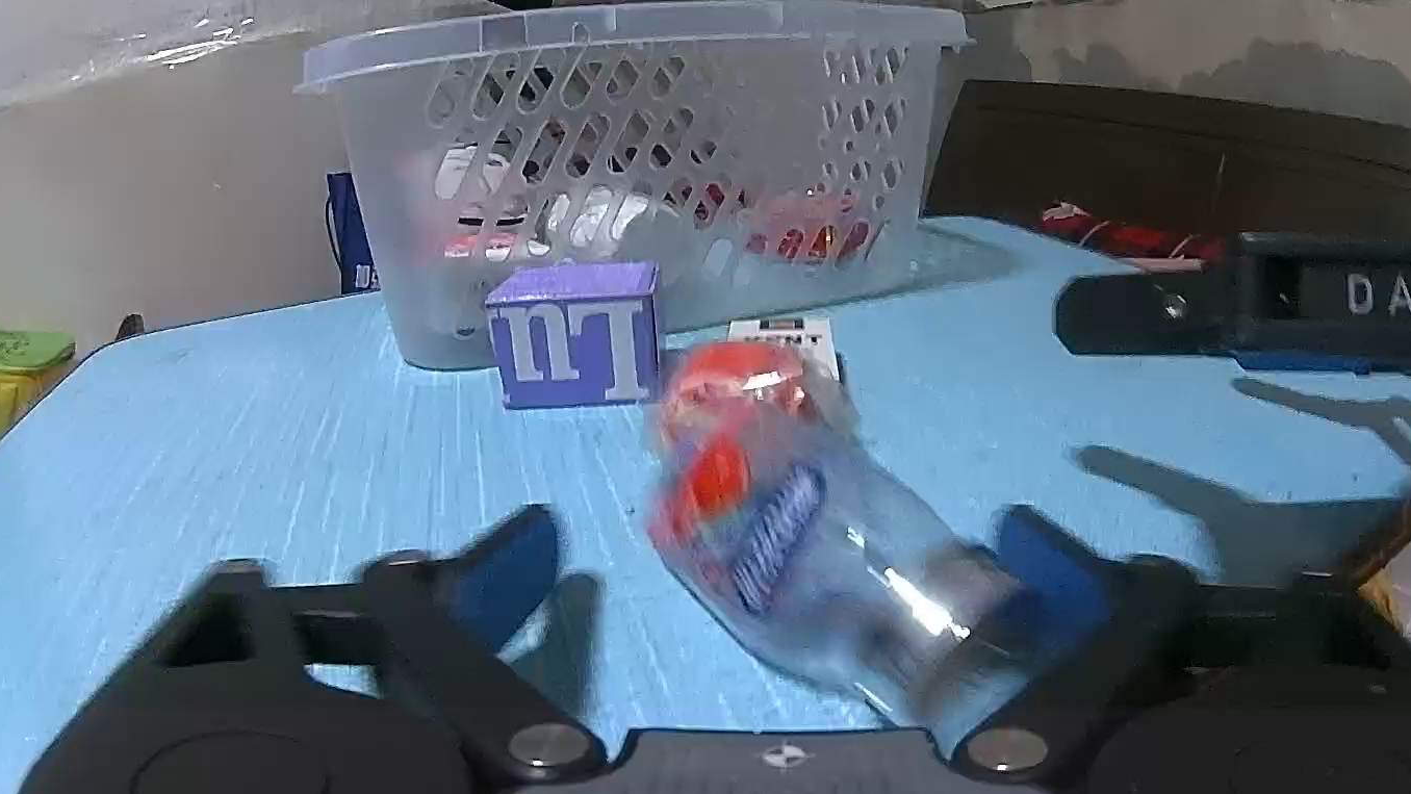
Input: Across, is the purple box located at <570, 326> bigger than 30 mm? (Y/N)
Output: Y.
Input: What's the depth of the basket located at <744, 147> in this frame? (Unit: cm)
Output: Close to 30 cm.
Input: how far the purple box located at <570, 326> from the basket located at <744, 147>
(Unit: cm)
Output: Straight line: 10 cm.
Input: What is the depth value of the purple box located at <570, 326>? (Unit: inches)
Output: 10 in.
